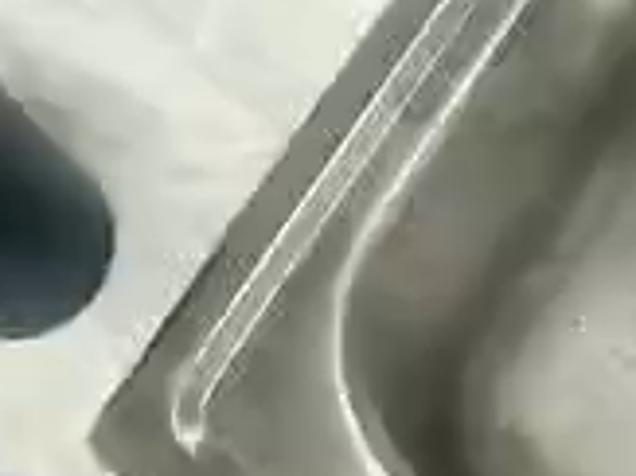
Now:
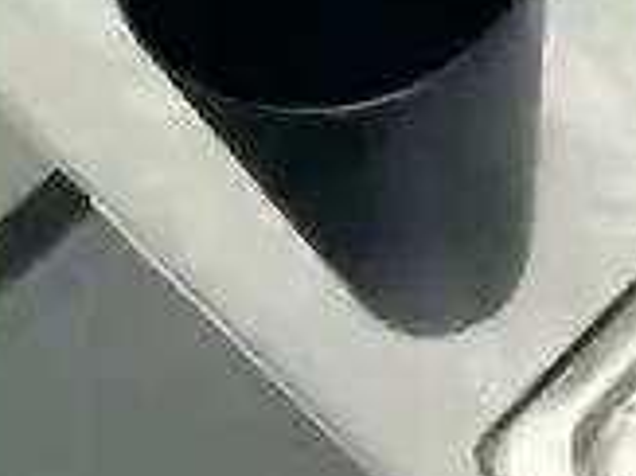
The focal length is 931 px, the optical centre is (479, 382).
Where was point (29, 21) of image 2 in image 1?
out of view
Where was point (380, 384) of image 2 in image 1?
out of view
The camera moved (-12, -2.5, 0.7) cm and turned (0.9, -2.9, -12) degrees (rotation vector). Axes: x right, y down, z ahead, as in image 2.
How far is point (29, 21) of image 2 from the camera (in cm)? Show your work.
In image 1: out of view, so can't triangulate
Estimated depth ~ 38.6 cm
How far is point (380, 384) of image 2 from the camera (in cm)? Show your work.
In image 1: out of view, so can't triangulate
Estimated depth ~ 33.2 cm
